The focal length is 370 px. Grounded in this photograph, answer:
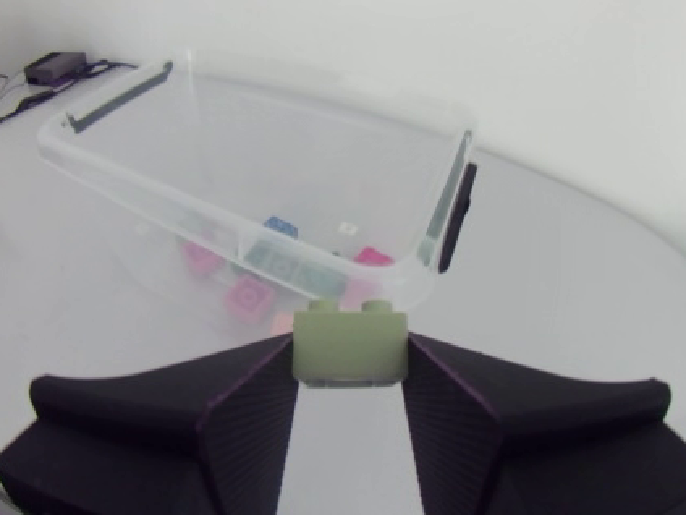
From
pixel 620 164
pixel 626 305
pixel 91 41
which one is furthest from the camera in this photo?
pixel 91 41

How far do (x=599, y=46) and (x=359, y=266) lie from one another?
49.9 centimetres

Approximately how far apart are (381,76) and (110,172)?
0.479m

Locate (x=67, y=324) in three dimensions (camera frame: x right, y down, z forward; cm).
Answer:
(-26.9, 6.8, 28.1)

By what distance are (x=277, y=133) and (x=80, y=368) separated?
0.282m

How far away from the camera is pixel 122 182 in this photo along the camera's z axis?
0.159 metres

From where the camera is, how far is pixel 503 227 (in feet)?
1.378

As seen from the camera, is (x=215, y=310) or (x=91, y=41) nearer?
(x=215, y=310)

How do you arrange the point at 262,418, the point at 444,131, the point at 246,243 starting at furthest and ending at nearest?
1. the point at 444,131
2. the point at 246,243
3. the point at 262,418

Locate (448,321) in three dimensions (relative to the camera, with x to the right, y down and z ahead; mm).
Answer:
(97, 60, 328)

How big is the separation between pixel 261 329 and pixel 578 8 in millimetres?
546

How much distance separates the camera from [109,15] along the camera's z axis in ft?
2.029

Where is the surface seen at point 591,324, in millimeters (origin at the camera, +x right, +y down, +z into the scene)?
(270, 77, 333)

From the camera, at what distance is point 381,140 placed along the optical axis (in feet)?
0.927

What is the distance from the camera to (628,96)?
0.373 meters

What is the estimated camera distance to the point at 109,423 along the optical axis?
3.5 centimetres

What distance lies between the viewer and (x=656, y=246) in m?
0.435

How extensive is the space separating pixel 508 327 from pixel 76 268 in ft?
1.484

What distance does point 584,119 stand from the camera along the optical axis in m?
0.432

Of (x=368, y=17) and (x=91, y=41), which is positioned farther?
(x=91, y=41)

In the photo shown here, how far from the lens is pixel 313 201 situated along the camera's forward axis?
42.2cm

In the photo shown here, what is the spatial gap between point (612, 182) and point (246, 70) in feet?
1.826
